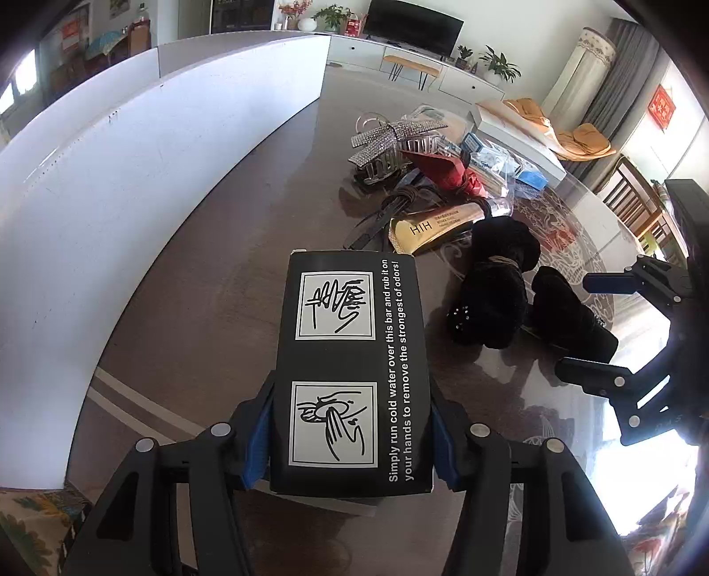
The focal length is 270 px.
I want the one farther from the camera, the black box @ column 350, row 368 or the rhinestone bow clip @ column 394, row 138. Format: JSON -> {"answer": "rhinestone bow clip"}
Give the depth of pixel column 229, row 403 relative to the camera. In inches, please. Roughly is fine. Format: JSON -> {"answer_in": 5}
Find the distance between the long white box wall @ column 133, row 177 and the camera. In inches, please. Roughly is fine. Format: JSON -> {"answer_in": 4}
